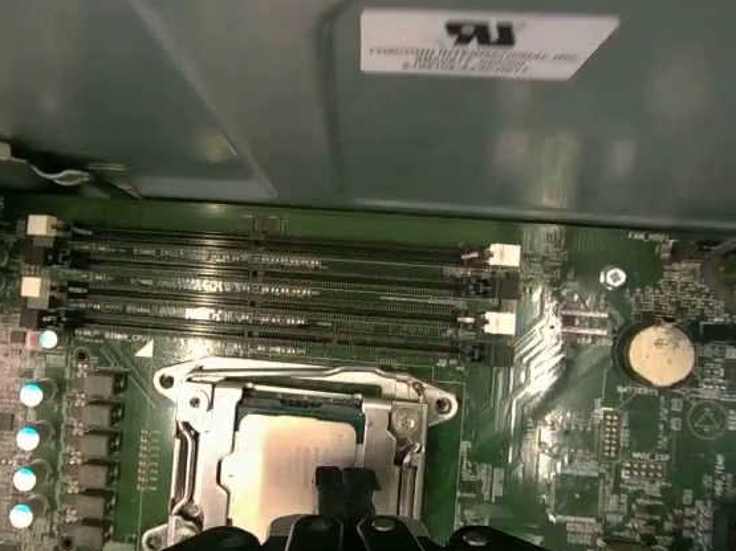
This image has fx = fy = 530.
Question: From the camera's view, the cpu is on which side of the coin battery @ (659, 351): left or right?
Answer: left

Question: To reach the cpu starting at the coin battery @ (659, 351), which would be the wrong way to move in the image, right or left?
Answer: right

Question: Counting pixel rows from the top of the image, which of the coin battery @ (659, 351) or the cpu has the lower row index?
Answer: the coin battery

